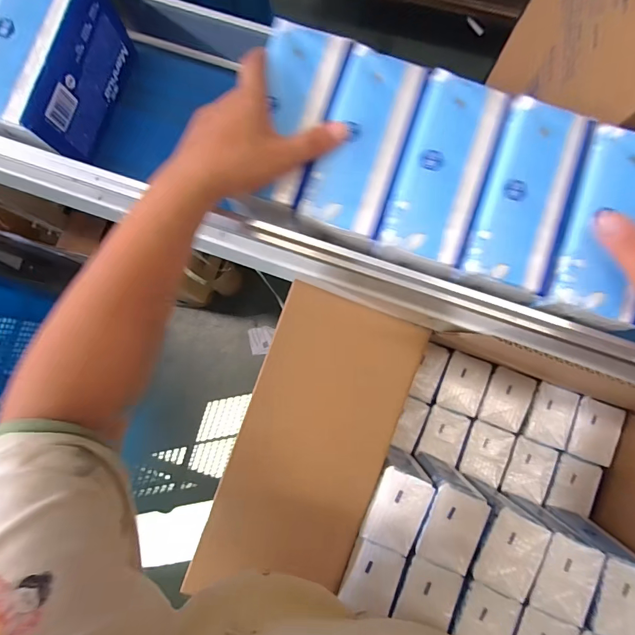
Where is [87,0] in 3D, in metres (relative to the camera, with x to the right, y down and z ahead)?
(-0.187, -0.255, 0.326)

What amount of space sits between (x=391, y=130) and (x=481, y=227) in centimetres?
9.7

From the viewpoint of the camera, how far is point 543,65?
55.2cm

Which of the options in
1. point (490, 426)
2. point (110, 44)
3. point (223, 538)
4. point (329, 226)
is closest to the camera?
point (329, 226)

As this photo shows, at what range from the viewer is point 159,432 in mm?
1190

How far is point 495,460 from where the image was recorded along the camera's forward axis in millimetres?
591

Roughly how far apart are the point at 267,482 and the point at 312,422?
0.268 ft

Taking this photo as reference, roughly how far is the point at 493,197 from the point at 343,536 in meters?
0.392

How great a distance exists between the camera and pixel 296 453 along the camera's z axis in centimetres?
44.6

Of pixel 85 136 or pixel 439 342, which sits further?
pixel 439 342

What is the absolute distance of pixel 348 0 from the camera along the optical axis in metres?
1.270

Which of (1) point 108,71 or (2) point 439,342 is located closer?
(1) point 108,71

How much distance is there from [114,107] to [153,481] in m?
1.075

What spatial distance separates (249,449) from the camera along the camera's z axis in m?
0.424

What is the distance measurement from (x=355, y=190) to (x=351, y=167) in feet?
0.059

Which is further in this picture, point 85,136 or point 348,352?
point 348,352

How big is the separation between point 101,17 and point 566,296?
43.6 cm

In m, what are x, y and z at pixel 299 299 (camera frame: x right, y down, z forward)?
(-0.020, -0.018, 0.435)

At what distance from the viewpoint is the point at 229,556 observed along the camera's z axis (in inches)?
16.42

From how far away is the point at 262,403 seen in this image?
0.429 m

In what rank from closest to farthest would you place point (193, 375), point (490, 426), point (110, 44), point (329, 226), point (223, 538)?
point (329, 226) < point (110, 44) < point (223, 538) < point (490, 426) < point (193, 375)

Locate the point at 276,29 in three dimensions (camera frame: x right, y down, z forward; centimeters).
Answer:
(-3.2, -22.0, 31.1)

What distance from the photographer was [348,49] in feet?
1.005
